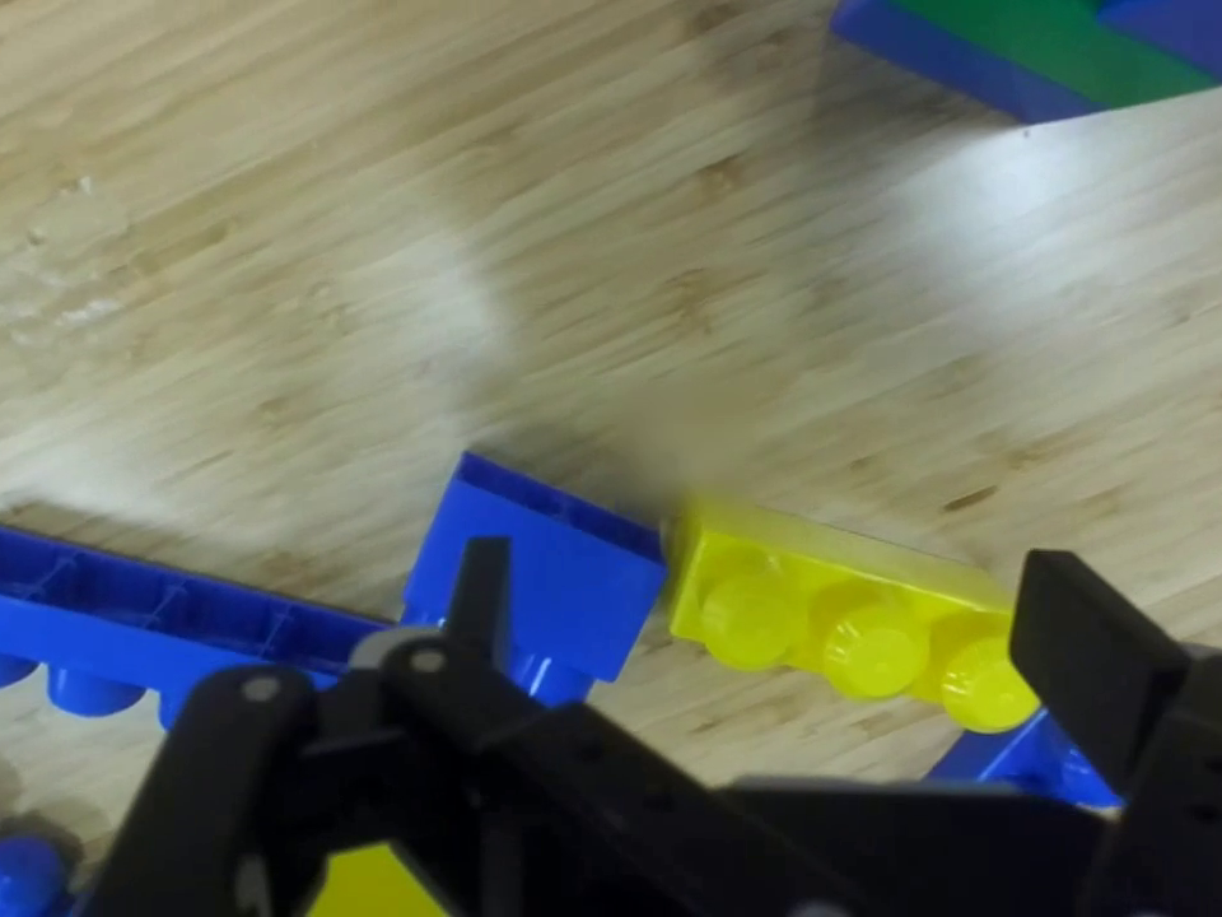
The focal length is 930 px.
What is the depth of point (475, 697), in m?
0.11
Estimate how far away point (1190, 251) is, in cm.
26.8
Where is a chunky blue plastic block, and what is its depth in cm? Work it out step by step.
Location: (22, 600)
Endpoints: (117, 711), (153, 566)
Size in pixels = sqrt((153 - 117)^2 + (711 - 566)^2) = 149 px
Real size ≈ 4.1 cm
Depth = focal length * real size / size in pixels = 930 * 4.1 / 149 = 25.6 cm
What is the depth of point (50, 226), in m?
0.25
